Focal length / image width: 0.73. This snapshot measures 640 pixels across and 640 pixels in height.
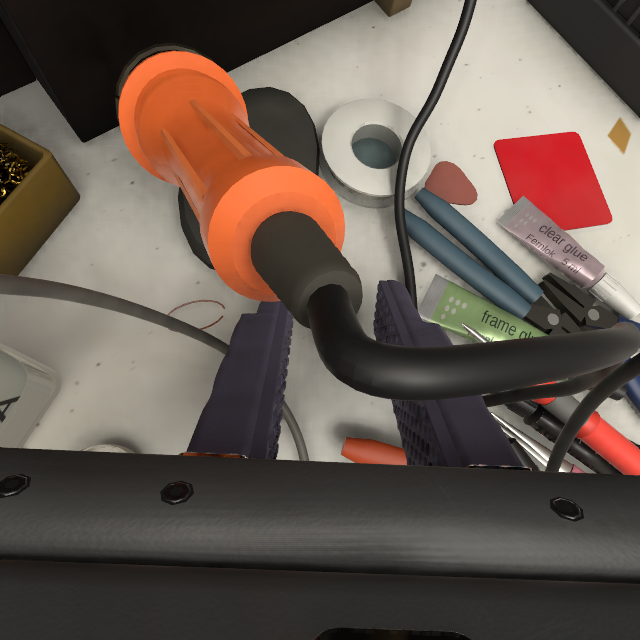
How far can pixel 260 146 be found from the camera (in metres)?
0.088

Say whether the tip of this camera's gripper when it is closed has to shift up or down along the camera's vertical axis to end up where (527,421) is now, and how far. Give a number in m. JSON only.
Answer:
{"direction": "down", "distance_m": 0.055}

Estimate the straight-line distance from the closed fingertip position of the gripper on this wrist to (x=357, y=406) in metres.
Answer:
0.051

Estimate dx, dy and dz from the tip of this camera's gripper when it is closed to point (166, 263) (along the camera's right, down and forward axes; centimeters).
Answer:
(-8.0, -2.0, 2.1)

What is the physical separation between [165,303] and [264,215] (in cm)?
17.0

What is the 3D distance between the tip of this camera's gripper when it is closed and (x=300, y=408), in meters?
0.051

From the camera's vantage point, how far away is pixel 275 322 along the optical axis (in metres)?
0.154

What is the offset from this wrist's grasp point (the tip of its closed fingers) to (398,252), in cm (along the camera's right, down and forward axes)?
(3.4, -2.8, 3.8)

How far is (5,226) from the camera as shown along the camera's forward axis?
19.4 cm

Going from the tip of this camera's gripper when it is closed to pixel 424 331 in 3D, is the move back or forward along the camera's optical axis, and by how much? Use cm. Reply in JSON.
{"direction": "back", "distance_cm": 5.4}

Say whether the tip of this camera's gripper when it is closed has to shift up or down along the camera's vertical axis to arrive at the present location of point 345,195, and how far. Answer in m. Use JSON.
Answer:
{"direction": "up", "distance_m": 0.058}

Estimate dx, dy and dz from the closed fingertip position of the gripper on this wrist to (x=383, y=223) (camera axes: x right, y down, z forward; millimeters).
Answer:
(27, -43, 42)

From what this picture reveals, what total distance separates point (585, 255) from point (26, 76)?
0.301m

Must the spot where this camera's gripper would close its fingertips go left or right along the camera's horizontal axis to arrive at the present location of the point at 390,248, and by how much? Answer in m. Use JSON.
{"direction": "right", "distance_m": 0.030}

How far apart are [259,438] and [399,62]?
26.0cm

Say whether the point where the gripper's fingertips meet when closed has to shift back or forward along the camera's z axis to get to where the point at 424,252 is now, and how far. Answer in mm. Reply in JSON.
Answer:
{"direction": "forward", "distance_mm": 40}

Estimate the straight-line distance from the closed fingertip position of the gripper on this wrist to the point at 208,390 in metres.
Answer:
0.070

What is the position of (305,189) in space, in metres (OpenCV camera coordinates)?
(-0.002, -0.018, 0.067)

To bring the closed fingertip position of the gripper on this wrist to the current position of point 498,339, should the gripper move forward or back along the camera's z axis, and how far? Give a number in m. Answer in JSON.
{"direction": "forward", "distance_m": 0.024}

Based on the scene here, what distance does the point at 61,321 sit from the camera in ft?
0.706
